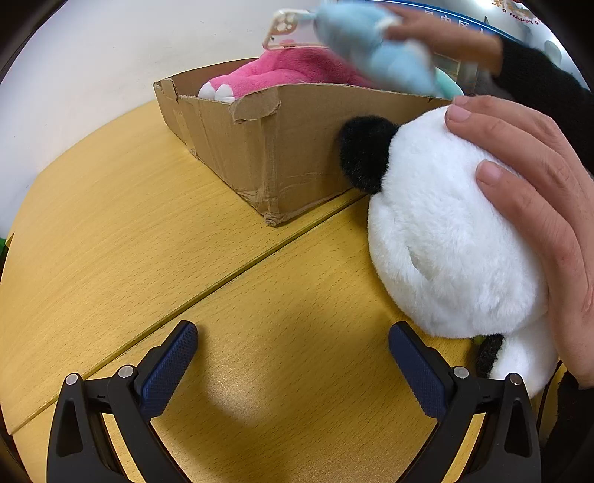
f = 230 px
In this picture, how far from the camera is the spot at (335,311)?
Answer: 11.7 cm
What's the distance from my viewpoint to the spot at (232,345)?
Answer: 10.5 cm
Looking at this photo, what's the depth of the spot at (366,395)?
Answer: 9.0 cm
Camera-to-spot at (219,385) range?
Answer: 9.3 cm
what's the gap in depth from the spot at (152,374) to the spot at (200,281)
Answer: 6.3 cm
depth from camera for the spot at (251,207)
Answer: 16.3 cm
